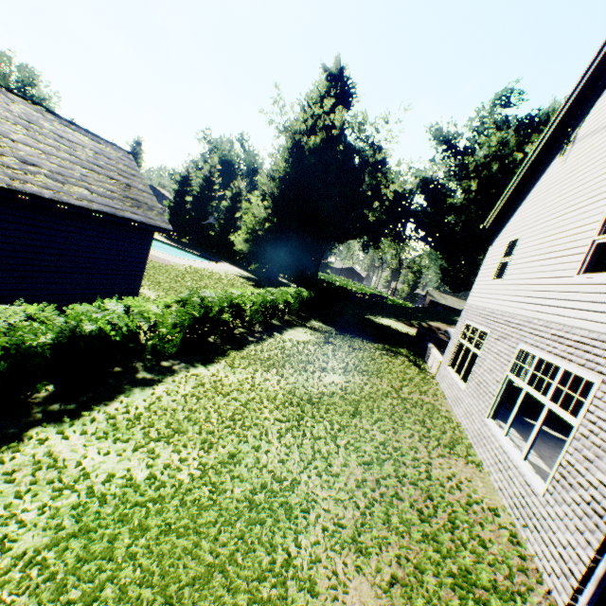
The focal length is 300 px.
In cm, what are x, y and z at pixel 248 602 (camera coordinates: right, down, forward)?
(-56, 306, 309)

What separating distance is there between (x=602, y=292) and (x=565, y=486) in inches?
127

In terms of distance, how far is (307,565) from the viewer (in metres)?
3.67

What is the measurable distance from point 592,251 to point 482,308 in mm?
5024

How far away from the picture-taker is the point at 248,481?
187 inches

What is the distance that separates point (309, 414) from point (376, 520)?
9.67 feet

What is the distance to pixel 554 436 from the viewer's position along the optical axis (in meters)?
10.8

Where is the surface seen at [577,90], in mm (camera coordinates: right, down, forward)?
(7746, -6007, 8562)

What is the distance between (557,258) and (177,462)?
8.98 metres

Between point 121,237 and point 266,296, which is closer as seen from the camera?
point 121,237

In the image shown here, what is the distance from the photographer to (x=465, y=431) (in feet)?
27.5

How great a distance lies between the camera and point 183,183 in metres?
49.0

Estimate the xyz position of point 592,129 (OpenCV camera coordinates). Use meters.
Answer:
(7.39, -4.44, 7.74)

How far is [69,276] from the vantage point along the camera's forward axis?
877 cm

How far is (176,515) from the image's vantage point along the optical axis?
12.7ft

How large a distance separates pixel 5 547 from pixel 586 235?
10.2 meters

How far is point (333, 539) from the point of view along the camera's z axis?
4.07 meters

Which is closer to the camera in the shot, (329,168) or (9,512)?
(9,512)

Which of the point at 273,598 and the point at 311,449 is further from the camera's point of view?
the point at 311,449

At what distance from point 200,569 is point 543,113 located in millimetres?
53339

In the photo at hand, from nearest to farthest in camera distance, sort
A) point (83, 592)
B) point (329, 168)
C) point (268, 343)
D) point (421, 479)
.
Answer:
point (83, 592) → point (421, 479) → point (268, 343) → point (329, 168)

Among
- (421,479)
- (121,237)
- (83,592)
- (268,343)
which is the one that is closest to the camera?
(83,592)

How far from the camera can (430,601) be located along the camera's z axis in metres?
3.50
